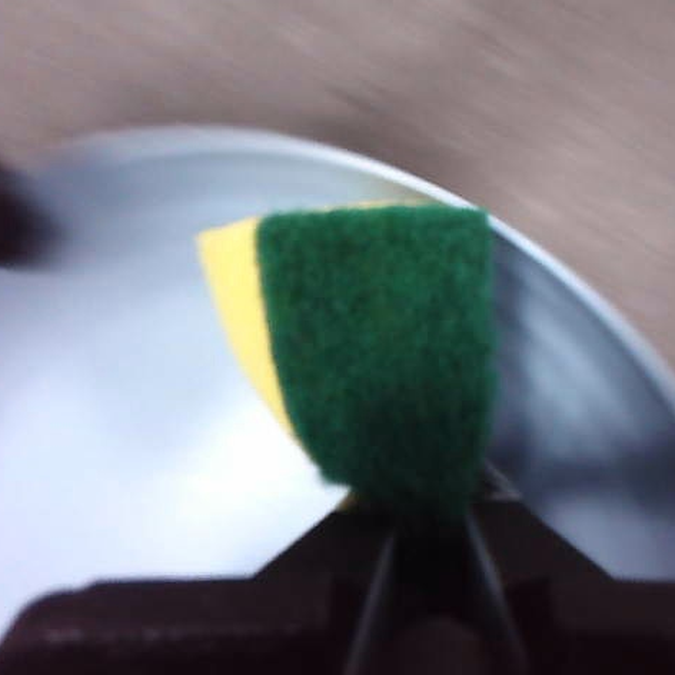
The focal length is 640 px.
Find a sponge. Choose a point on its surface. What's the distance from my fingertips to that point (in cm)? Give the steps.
Where the fingertips would meet: at (426, 454), depth: about 13.4 cm
Sponge: at (356, 309), depth: about 9.6 cm
Ahead = object depth - fingertip depth = 9.6 - 13.4 = -3.8 cm
Right of the fingertips: about -1.0 cm
Down from the fingertips: about -2.9 cm
Total distance = sqrt(ahead^2 + right^2 + down^2) = sqrt((-3.8)^2 + (-1.0)^2 + (-2.9)^2) = 4.9 cm
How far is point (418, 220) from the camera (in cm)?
9.8
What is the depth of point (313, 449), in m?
0.098
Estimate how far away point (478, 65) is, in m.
0.363
